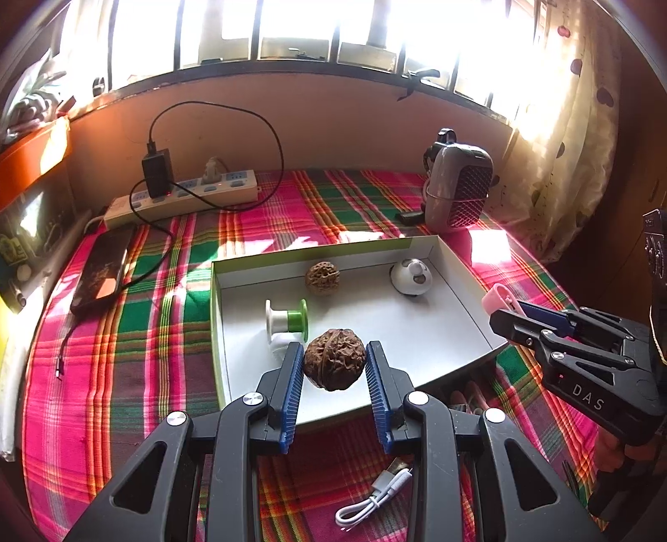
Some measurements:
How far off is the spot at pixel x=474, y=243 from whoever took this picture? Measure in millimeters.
353mm
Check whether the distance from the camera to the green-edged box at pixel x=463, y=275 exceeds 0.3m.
No
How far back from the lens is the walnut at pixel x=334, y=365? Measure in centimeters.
10.2cm
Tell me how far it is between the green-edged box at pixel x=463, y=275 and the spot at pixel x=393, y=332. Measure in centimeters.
10.2cm
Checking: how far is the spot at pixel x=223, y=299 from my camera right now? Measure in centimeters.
21.9cm
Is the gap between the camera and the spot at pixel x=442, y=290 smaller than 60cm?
Yes
